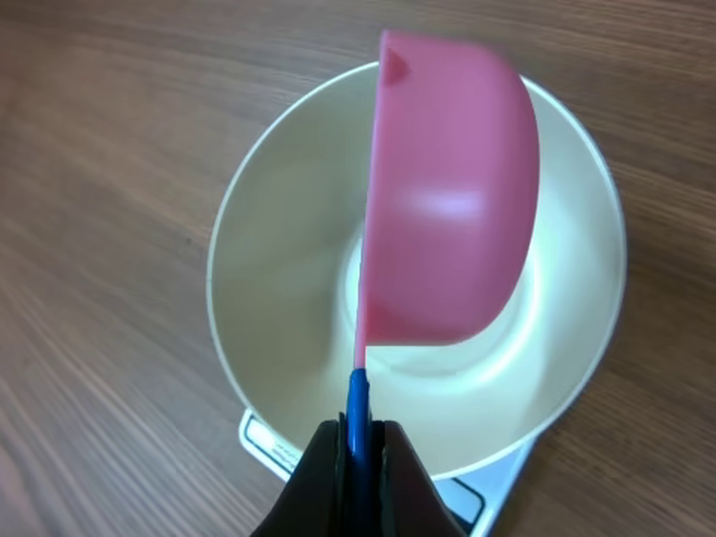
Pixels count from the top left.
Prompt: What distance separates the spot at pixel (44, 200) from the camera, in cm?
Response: Depth: 45.7 cm.

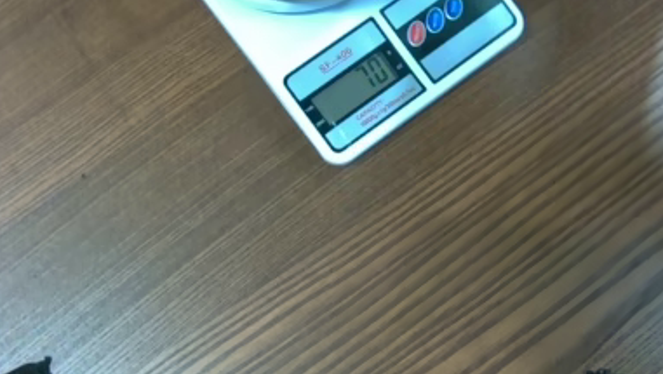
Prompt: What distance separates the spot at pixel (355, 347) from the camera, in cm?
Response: Depth: 32.4 cm.

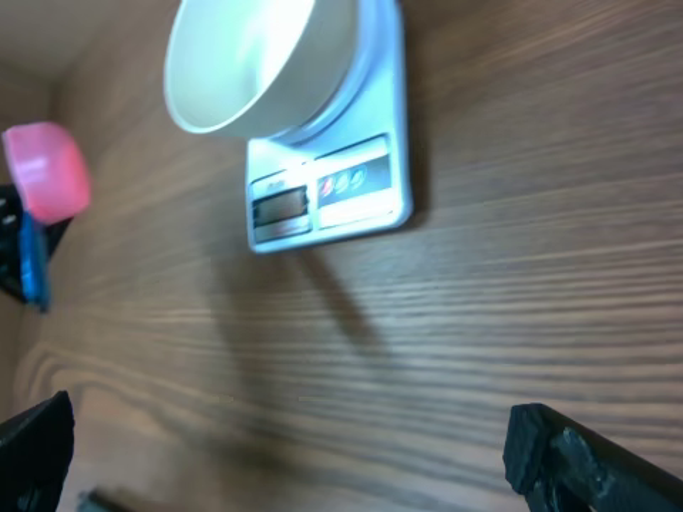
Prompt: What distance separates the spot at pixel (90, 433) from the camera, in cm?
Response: Depth: 56.7 cm.

